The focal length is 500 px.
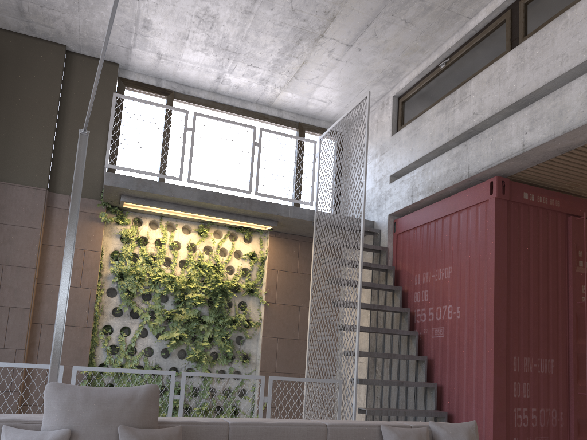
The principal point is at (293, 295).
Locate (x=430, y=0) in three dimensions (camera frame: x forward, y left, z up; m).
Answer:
(5.44, -1.49, 3.19)

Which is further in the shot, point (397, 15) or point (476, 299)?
point (397, 15)

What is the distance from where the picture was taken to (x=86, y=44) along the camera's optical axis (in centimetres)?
660

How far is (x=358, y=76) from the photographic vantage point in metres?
6.94

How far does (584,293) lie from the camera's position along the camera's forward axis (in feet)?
18.0

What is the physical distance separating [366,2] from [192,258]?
152 inches

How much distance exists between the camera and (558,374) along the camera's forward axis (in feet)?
17.3

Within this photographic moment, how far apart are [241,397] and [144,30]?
16.4 feet

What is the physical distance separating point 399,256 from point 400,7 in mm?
2920

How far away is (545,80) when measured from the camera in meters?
4.58

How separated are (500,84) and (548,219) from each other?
1.52 metres

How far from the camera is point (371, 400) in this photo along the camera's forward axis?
679 cm

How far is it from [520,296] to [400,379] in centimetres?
178

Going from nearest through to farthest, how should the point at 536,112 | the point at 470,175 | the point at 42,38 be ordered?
the point at 536,112
the point at 470,175
the point at 42,38

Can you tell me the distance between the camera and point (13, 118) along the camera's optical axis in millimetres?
6313

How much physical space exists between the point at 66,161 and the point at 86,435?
5241 millimetres

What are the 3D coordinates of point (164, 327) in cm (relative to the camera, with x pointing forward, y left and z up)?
(697, 179, -44)

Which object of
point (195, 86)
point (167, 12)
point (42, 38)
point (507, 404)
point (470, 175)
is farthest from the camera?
point (195, 86)

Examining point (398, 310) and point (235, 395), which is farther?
point (235, 395)

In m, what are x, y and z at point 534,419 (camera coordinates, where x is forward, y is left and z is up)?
(5.09, -2.44, -1.26)

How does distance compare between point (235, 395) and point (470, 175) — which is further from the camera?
point (235, 395)

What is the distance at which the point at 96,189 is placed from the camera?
6.71 meters

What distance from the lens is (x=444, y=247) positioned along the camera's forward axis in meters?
5.89
